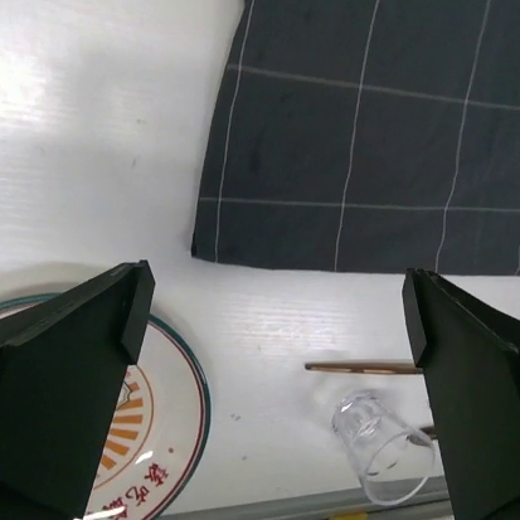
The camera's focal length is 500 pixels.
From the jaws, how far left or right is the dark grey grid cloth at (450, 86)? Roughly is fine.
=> right by 12 cm
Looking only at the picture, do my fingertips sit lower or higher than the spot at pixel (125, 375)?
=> higher
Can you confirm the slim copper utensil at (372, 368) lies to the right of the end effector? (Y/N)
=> Y
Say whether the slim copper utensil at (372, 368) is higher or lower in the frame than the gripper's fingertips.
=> lower
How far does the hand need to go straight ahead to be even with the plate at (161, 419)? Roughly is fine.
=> about 3 cm
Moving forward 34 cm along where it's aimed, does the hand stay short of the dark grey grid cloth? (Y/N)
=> N
